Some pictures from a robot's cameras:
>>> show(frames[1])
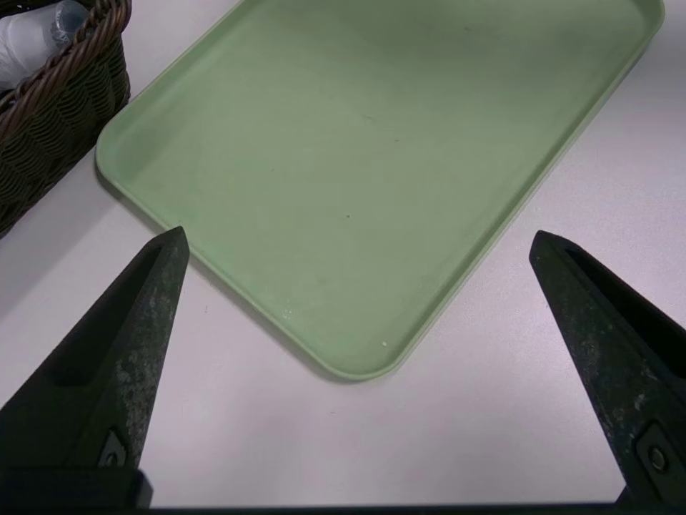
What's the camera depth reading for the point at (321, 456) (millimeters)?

The camera is separated from the point at (321, 456) by 272 millimetres.

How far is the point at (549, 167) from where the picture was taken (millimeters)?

The camera sees the point at (549, 167) at a depth of 321 millimetres.

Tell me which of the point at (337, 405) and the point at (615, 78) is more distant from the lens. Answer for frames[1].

Of the pair the point at (337, 405) and the point at (615, 78), the one farther out is the point at (615, 78).

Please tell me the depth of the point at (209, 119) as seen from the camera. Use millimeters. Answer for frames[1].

The estimated depth of the point at (209, 119) from the camera is 346 millimetres.

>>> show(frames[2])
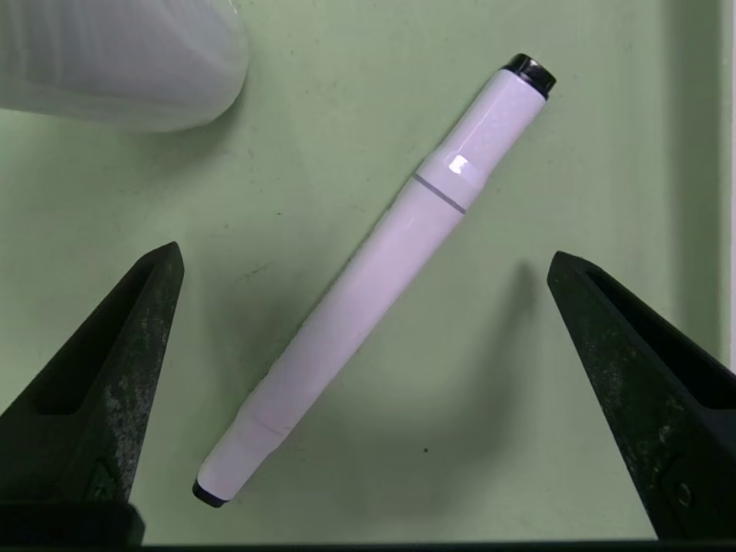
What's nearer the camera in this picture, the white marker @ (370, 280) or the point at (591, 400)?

Of the two, the white marker @ (370, 280) and the point at (591, 400), the one nearest the camera is the white marker @ (370, 280).

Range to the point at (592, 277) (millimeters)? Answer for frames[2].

The z-distance from the camera to the point at (592, 277) is 112 millimetres.

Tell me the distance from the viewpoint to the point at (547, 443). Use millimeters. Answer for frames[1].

The point at (547, 443) lies at roughly 272 millimetres from the camera.

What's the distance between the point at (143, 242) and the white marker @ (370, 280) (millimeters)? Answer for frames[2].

The distance of the point at (143, 242) from the white marker @ (370, 280) is about 68 millimetres.

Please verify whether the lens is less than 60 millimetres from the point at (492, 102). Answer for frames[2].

nope

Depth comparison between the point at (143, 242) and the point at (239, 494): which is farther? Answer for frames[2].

For the point at (143, 242) versus the point at (239, 494), the deeper object is the point at (239, 494).

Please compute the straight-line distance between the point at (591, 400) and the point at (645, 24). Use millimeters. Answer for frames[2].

The Euclidean distance from the point at (591, 400) to the point at (645, 24) measures 106 millimetres.

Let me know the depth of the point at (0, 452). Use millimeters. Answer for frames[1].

The depth of the point at (0, 452) is 61 millimetres.

